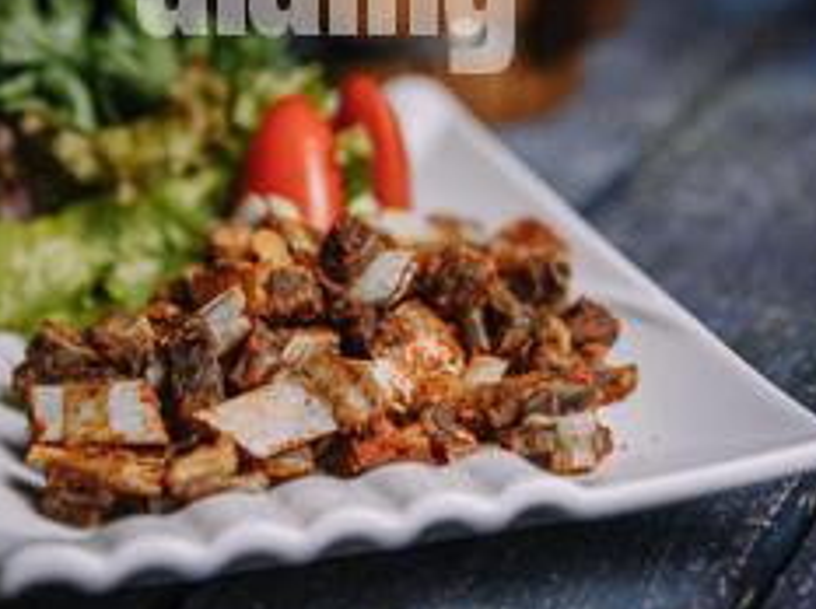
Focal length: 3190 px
Could you tell me the width of the sliced cherry tomato seen at (x=383, y=138) in mm? Roughly is fine. Tell me briefly. -> Just about 17 millimeters.
Estimate the actual length of the fried meat cube seen at (x=271, y=418). Report lengths in mm. Roughly is fine. Tell me briefly. -> I'd guess 29 millimeters.
What's nearer the camera in this picture, the fried meat cube seen at (x=271, y=418) or the sliced cherry tomato seen at (x=383, y=138)? Tell me briefly. -> The fried meat cube is the nearer one.
